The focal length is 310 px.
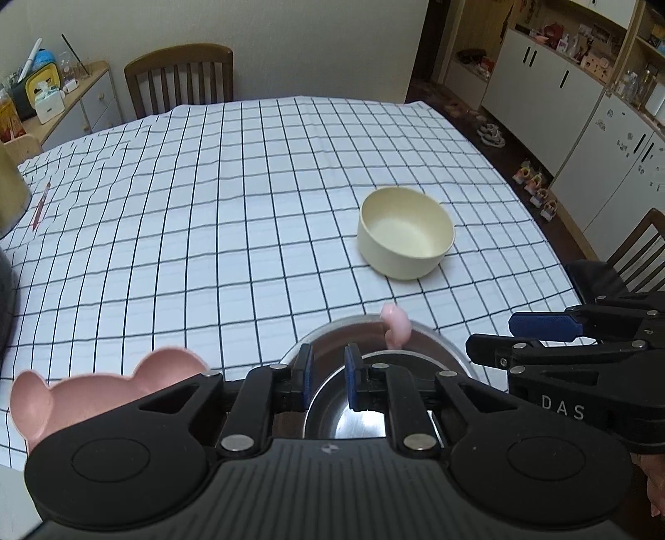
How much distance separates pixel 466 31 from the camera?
2.049 metres

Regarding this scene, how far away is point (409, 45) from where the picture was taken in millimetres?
1036

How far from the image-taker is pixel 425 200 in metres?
0.366

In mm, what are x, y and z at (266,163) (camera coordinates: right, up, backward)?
(-98, 176, -458)

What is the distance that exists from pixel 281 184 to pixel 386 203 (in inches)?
6.18

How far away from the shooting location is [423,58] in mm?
2474

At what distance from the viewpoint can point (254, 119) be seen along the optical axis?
1.763ft

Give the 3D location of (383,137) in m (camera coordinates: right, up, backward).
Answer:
(0.102, 0.259, -0.536)

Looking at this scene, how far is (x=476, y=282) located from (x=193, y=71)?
119.8cm

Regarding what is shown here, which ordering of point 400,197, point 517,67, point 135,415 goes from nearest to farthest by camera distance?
point 135,415 → point 400,197 → point 517,67

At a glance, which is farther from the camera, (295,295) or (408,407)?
(295,295)

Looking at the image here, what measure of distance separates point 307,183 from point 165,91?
100.9cm

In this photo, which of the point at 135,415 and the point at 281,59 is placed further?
the point at 281,59

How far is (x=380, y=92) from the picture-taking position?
1.236 m

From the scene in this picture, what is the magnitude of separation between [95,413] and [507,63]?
2809 mm

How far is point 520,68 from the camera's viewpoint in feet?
5.189

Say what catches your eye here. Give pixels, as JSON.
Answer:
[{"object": "shelves", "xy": [582, 54]}]

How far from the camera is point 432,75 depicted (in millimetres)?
2646
